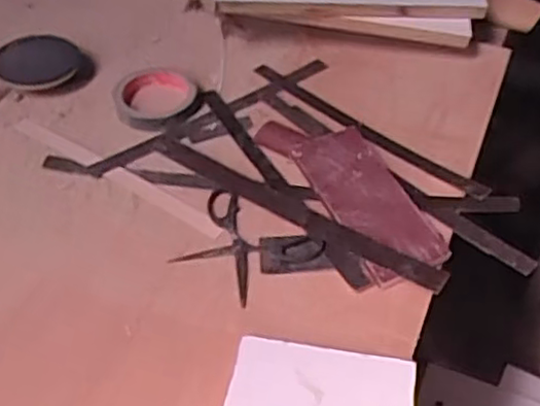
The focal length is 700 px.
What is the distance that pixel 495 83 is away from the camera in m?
0.836

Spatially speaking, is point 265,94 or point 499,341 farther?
point 499,341

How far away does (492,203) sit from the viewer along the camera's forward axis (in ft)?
2.258

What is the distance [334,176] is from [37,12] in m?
0.474

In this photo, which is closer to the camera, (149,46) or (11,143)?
(11,143)

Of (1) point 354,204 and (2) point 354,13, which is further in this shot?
(2) point 354,13

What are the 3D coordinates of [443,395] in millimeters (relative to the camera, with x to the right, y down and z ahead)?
(313, 346, 1253)

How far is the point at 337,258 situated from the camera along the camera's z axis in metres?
0.653

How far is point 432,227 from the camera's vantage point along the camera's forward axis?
67.0 cm

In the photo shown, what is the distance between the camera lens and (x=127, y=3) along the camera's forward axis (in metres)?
0.922

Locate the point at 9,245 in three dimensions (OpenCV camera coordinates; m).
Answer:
(-0.244, 0.040, 0.672)

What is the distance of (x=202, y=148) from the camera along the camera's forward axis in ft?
2.487

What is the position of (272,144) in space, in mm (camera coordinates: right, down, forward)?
(2, -62, 757)

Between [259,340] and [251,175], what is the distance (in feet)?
0.690

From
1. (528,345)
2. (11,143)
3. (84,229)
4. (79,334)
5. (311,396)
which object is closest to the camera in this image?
(311,396)

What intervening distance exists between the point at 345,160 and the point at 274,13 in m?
0.212

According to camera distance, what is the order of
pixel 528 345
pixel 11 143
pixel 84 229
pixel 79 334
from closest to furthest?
pixel 79 334
pixel 84 229
pixel 11 143
pixel 528 345

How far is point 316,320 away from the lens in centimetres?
60.9

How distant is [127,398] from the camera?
0.568 m

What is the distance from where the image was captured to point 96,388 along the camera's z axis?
572mm

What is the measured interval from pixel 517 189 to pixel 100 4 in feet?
4.185

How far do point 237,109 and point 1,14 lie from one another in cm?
34.8

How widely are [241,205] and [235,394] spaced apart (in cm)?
21.0
